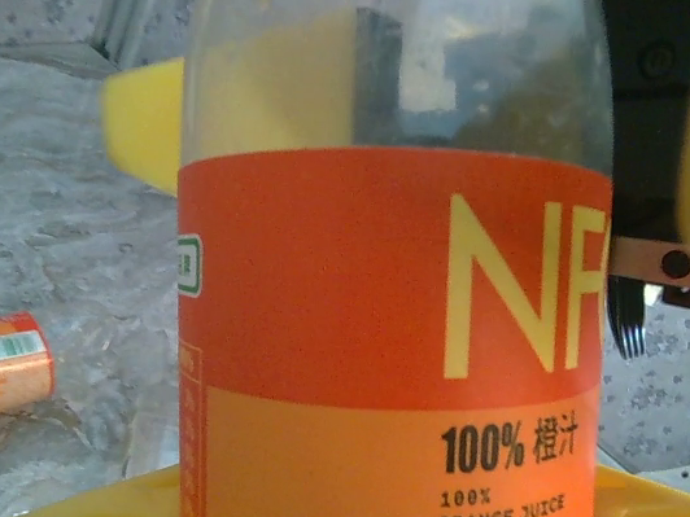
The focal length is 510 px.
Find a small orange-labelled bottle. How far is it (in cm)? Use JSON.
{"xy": [3, 367], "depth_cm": 28.4}
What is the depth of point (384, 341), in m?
0.048
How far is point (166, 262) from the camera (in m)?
0.482
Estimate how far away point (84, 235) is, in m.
0.446
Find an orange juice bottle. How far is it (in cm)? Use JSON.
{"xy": [392, 373], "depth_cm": 4.8}
